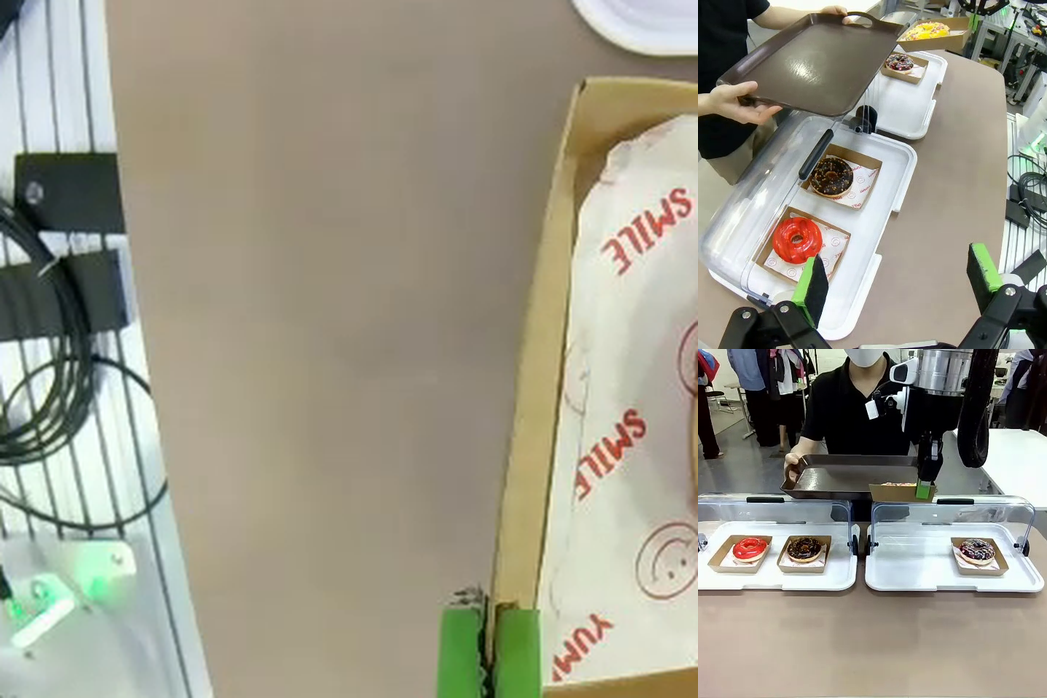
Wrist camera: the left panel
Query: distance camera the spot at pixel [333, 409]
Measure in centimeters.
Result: I'd say 46.5 cm.
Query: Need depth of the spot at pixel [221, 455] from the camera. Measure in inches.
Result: Depth: 19.1 in.
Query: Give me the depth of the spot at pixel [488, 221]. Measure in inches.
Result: Approximately 16.8 in.
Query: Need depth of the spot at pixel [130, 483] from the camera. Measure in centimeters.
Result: Depth: 67.3 cm.
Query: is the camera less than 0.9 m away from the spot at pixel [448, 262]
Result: yes
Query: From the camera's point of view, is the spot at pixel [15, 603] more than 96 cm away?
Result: no
